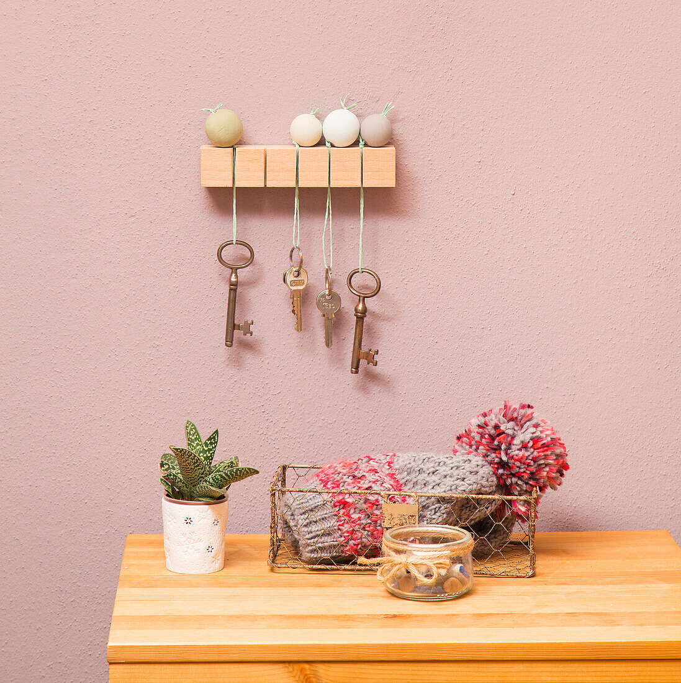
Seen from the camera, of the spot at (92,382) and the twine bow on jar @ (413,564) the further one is the spot at (92,382).
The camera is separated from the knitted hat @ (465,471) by 894 mm.
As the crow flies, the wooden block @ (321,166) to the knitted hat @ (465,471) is 305 mm.
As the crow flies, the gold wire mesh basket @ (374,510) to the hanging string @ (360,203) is 292 mm.
